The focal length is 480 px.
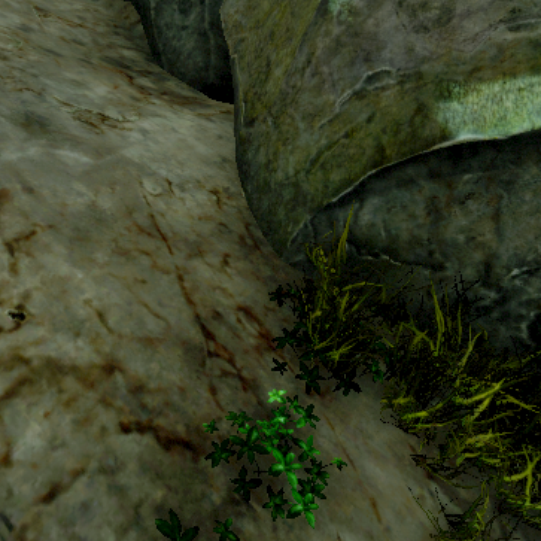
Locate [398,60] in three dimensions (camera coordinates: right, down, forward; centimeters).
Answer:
(68, -116, 266)

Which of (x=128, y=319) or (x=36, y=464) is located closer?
(x=36, y=464)

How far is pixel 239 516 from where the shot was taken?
187cm

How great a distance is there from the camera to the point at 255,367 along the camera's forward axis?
2.34 m

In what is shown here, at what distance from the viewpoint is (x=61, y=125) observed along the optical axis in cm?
299

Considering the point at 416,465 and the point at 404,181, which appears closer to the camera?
the point at 416,465

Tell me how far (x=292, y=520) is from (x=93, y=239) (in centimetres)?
158

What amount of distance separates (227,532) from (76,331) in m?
1.00

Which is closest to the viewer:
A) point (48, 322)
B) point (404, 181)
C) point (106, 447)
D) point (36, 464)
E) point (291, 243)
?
point (36, 464)

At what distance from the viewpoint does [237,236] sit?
2.94 m

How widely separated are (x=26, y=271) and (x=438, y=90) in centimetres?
228

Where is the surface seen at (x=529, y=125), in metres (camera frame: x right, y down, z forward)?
(1.15, -0.67, 2.35)

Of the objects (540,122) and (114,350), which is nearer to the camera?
(114,350)

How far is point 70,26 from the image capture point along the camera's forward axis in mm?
4781

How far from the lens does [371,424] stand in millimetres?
2392

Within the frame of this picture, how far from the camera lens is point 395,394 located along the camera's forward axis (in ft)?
8.25

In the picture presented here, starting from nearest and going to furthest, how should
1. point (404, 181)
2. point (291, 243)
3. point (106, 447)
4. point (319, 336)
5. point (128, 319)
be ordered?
point (106, 447)
point (128, 319)
point (319, 336)
point (404, 181)
point (291, 243)

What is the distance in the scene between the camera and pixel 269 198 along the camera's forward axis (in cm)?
305

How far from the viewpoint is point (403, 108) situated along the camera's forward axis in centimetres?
264

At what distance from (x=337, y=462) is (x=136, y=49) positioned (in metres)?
4.86

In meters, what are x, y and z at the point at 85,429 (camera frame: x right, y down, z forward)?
(-0.73, 0.62, 1.84)

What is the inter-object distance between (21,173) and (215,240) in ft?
3.94

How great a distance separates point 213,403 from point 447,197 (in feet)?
5.36
